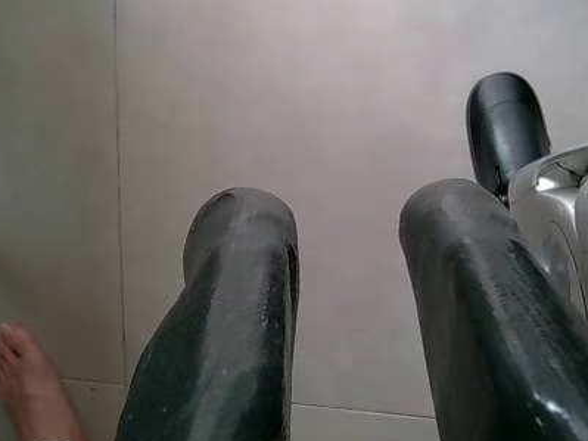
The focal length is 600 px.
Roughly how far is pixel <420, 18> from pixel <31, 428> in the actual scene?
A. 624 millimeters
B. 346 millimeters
A.
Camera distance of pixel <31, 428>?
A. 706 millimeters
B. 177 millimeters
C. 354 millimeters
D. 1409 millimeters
A.
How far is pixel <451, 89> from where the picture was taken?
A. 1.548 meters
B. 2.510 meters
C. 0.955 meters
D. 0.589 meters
D.
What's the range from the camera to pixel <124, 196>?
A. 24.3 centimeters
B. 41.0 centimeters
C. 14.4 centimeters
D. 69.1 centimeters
D.
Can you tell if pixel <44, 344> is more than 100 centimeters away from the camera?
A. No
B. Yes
A.
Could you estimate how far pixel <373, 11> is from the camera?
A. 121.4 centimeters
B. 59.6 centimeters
B.
